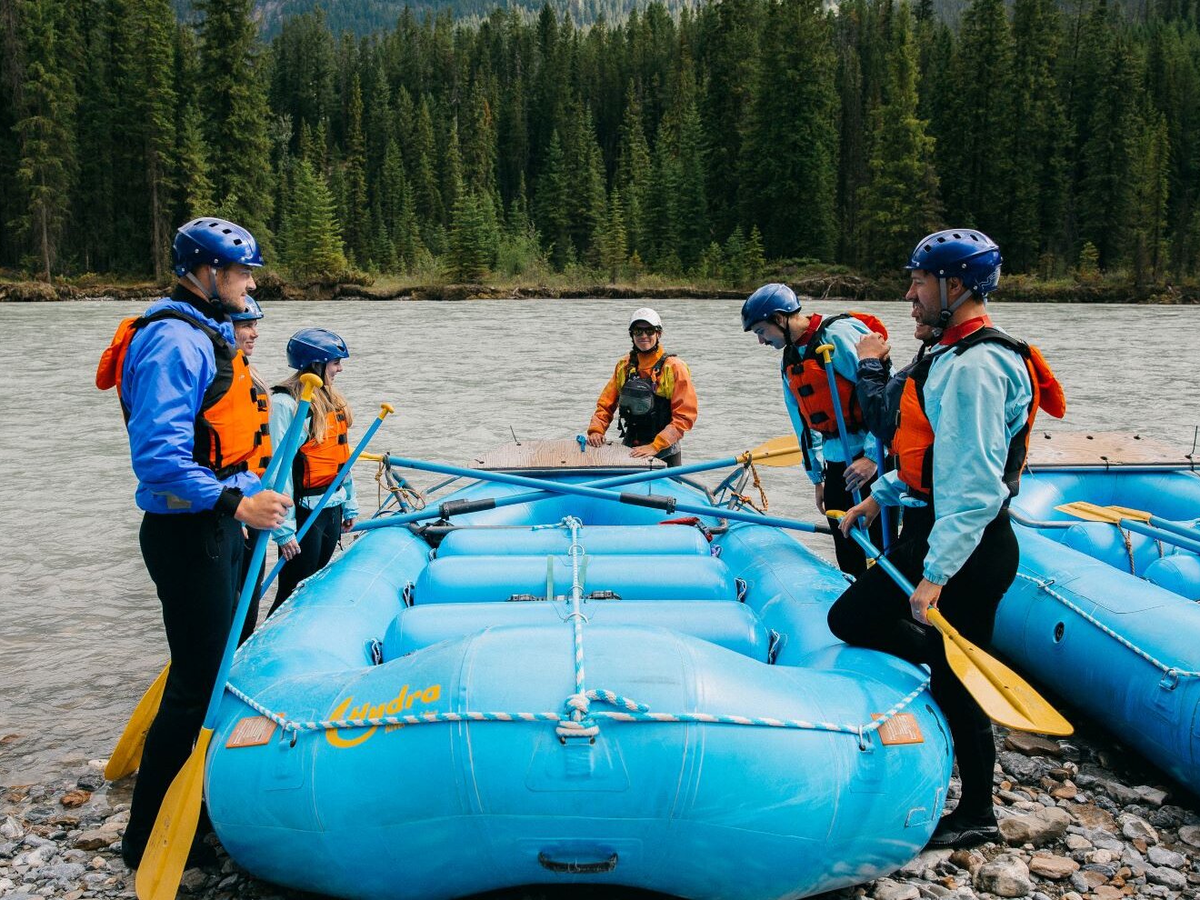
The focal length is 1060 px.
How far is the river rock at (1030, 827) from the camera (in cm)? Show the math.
Opposite edges: (1000, 830), (1071, 818)
Actual size ≈ 22.3 cm
Apparent size = √((1071 - 1000)² + (830 - 818)²) = 72 px
Distance = focal length × actual size / apparent size = 1060 × 22.3 / 72 = 328.3 cm
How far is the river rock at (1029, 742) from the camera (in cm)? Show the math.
Opposite edges: (1005, 738), (1062, 752)
Actual size ≈ 22.3 cm
Apparent size = √((1062 - 1005)² + (752 - 738)²) = 59 px
Distance = focal length × actual size / apparent size = 1060 × 22.3 / 59 = 400.6 cm
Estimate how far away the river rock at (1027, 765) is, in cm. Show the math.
Opposite edges: (998, 757), (1049, 770)
Actual size ≈ 18.7 cm
Apparent size = √((1049 - 998)² + (770 - 757)²) = 53 px
Distance = focal length × actual size / apparent size = 1060 × 18.7 / 53 = 374.0 cm
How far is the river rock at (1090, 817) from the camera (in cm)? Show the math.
Opposite edges: (1066, 810), (1114, 819)
Actual size ≈ 15.7 cm
Apparent size = √((1114 - 1066)² + (819 - 810)²) = 49 px
Distance = focal length × actual size / apparent size = 1060 × 15.7 / 49 = 339.6 cm
